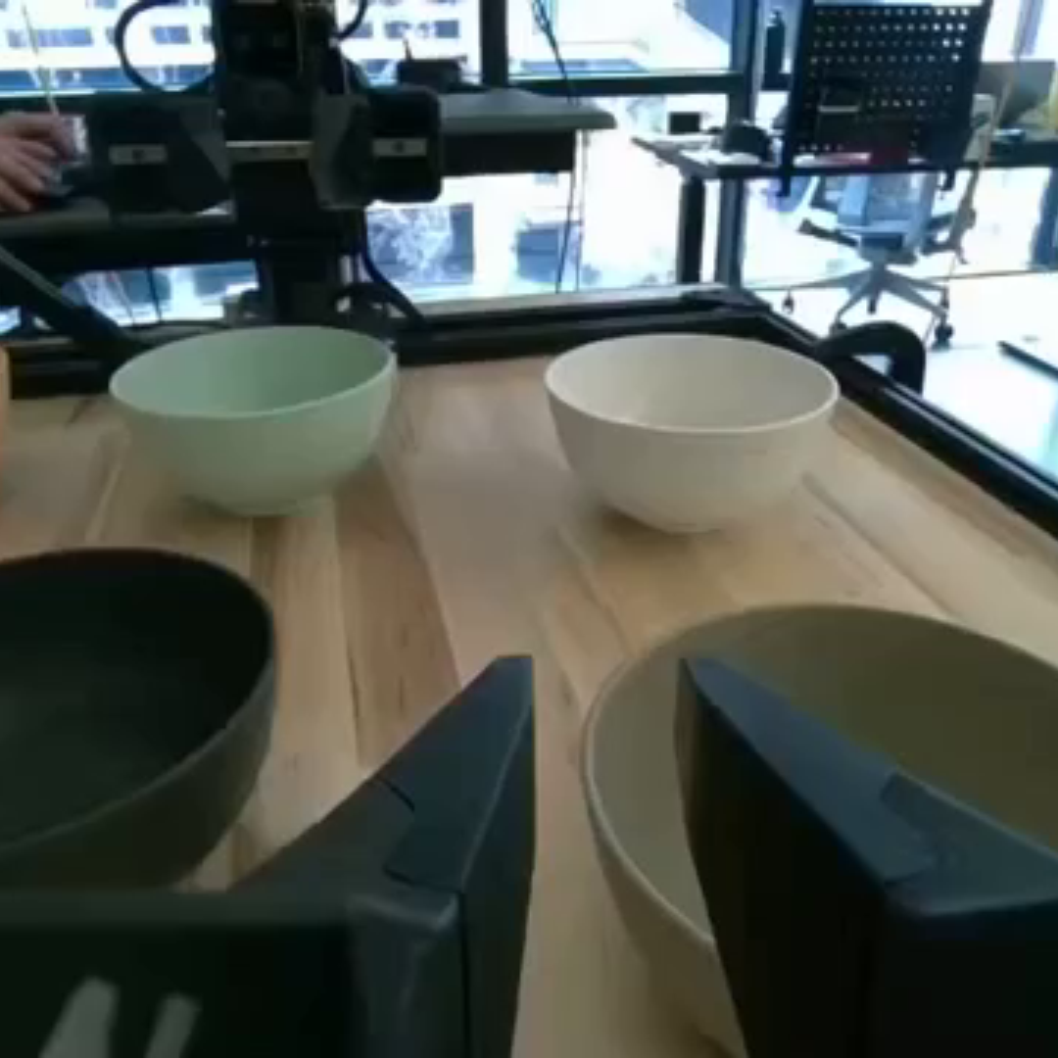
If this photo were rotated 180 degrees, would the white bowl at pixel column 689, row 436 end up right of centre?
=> no
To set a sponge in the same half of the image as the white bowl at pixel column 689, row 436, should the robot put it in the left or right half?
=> right
